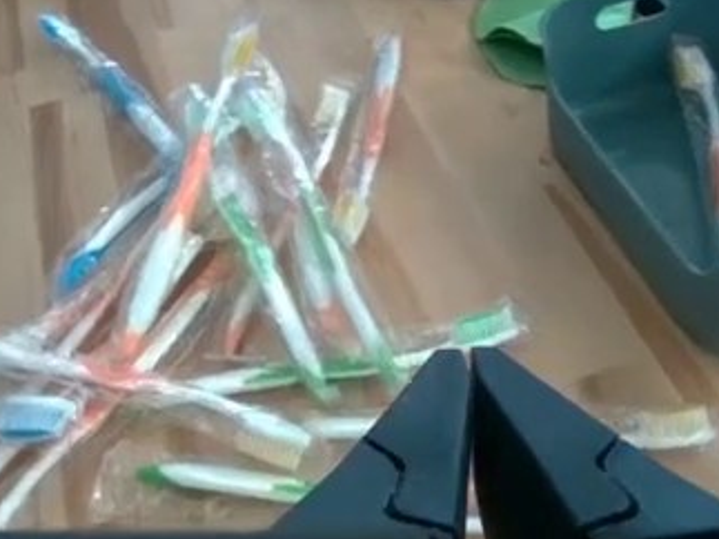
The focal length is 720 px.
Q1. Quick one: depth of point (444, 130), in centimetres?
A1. 42.5cm.

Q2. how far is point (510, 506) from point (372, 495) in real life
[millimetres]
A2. 22mm.

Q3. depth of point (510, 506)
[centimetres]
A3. 7.8cm.

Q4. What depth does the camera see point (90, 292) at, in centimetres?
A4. 35.1cm.

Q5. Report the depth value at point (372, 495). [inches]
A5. 2.5in.

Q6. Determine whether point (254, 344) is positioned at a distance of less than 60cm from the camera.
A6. Yes.

